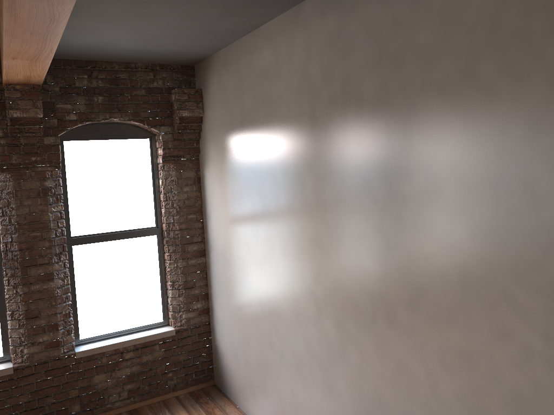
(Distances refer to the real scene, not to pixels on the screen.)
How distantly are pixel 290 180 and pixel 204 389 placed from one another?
2813 mm

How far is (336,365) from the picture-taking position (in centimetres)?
315

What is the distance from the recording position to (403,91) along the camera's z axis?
245cm

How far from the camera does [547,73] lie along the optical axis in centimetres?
180

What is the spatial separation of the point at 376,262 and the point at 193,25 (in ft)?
7.11

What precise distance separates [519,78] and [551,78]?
13 centimetres

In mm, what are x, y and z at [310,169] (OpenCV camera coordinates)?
(225, -105, 3245)

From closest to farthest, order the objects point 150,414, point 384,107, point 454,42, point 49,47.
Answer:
1. point 454,42
2. point 384,107
3. point 49,47
4. point 150,414

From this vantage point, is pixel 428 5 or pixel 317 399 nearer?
pixel 428 5

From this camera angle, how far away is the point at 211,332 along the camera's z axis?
5.13m

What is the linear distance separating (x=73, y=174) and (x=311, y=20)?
9.28 feet

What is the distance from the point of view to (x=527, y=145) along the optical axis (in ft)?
6.21

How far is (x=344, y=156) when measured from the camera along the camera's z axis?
2.91 metres

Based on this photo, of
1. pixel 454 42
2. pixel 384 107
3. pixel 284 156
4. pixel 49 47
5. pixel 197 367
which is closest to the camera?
pixel 454 42

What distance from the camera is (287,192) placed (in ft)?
11.6

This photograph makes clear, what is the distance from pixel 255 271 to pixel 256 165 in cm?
92

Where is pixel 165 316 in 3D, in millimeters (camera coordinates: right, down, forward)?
(-1170, 1380, 5044)

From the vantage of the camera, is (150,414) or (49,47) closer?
(49,47)

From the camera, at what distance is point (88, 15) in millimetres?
3183

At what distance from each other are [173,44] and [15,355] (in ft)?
10.1

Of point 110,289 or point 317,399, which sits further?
point 110,289

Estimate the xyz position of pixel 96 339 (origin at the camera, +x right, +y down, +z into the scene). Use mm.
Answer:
(-1776, 1510, 4704)

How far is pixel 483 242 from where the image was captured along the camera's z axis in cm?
210
